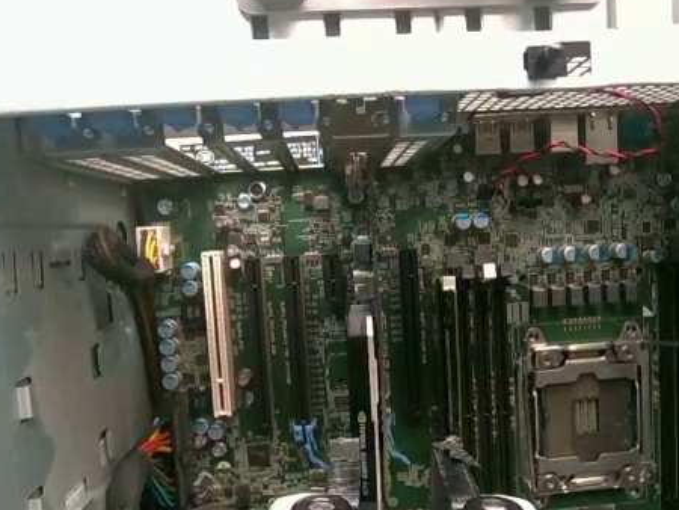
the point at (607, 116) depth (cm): 28.8
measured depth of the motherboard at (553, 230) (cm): 32.0
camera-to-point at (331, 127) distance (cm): 20.6
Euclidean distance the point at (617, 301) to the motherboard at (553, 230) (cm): 5.2
